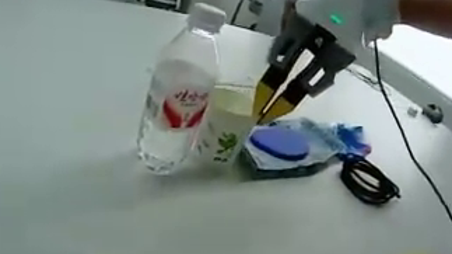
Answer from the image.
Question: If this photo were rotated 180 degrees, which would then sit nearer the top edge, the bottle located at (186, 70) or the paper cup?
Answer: the paper cup

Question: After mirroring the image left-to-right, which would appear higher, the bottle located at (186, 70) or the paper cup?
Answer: the bottle

